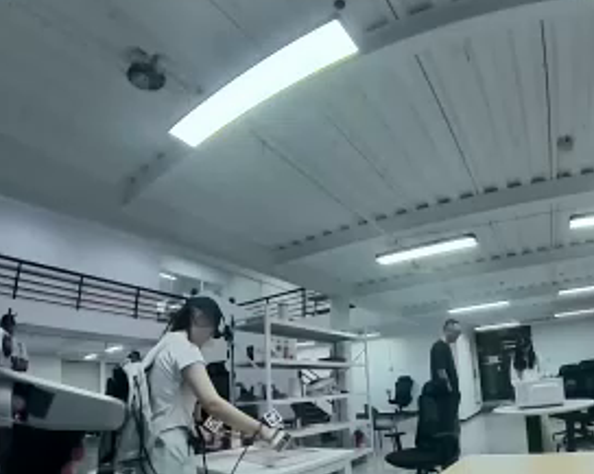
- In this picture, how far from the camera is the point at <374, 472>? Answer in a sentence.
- Its depth is about 3.25 m.
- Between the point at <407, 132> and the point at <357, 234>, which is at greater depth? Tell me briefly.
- Looks like the point at <357, 234>.
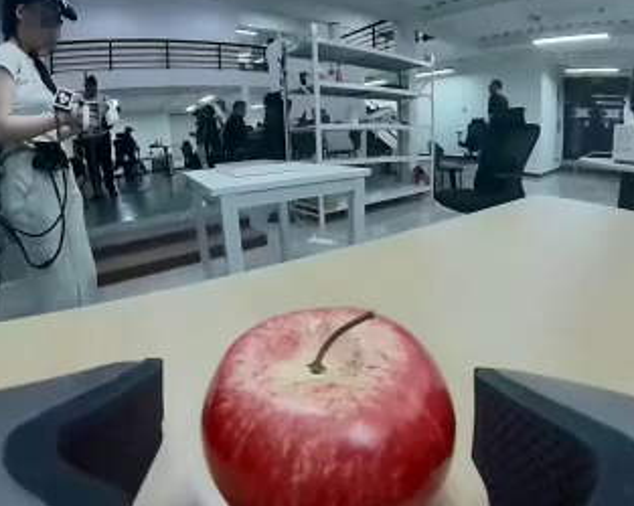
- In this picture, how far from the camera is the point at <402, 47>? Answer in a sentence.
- Its depth is about 3.81 m.
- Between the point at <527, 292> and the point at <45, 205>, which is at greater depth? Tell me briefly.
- Looks like the point at <45, 205>.
